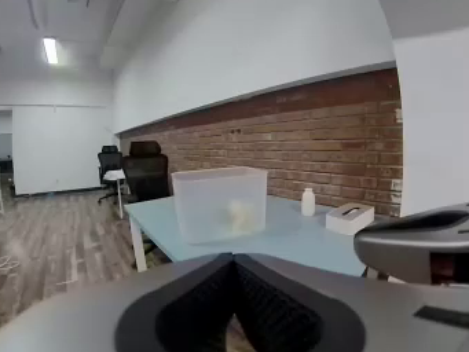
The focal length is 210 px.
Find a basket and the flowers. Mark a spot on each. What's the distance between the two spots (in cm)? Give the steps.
Basket: pixel (217, 202), depth ≈ 71.1 cm
Flowers: pixel (242, 213), depth ≈ 74.9 cm
Offset in the image plane ≈ 10.5 cm
Depth offset = 74.9 - 71.1 = 3.8 cm
Distance = sqrt(offset in the image plane^2 + depth offset^2) = sqrt(10.5^2 + 3.8^2) = 11.2 cm
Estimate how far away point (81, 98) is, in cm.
400.3
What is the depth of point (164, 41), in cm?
219.4
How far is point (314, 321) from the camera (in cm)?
5.2
